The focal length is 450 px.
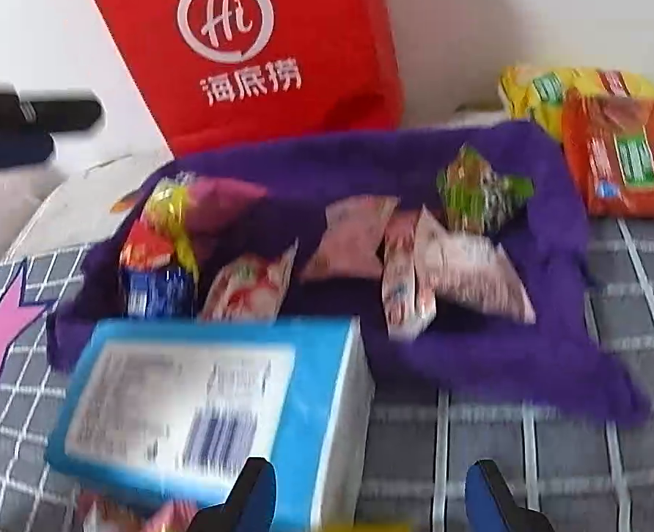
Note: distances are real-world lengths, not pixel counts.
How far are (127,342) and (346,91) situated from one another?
26.3 centimetres

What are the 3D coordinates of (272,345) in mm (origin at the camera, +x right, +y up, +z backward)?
(-23, -33, -188)

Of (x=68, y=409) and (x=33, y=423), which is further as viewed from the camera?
(x=33, y=423)

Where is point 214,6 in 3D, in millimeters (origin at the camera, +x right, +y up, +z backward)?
(-94, 215, -318)

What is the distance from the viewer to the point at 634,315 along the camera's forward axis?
0.214 m

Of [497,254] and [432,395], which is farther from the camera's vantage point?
[497,254]

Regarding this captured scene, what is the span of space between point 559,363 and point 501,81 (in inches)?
12.91

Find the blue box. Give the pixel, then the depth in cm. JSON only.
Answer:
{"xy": [215, 414], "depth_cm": 17.1}

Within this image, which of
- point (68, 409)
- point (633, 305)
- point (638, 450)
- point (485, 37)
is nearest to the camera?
point (638, 450)

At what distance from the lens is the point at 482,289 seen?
22.5 centimetres

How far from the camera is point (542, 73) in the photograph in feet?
1.135

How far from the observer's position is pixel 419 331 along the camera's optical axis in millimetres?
210

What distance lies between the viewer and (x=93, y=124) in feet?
0.561

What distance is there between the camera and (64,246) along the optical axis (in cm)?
44.3

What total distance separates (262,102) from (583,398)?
0.339 meters

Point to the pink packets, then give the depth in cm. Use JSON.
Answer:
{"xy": [120, 529], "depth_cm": 15.6}

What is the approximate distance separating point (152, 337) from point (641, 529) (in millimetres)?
248

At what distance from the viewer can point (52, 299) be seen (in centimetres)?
37.8

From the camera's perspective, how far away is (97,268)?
31.6 centimetres
